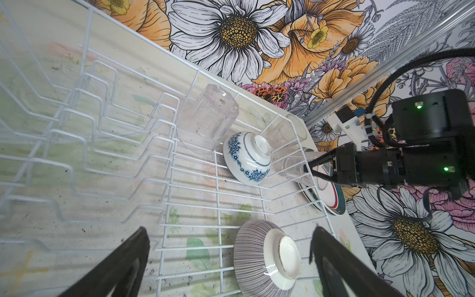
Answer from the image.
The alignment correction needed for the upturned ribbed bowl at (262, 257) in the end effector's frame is 4 cm to the right and 14 cm down.
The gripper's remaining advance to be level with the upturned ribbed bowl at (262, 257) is 7 cm.
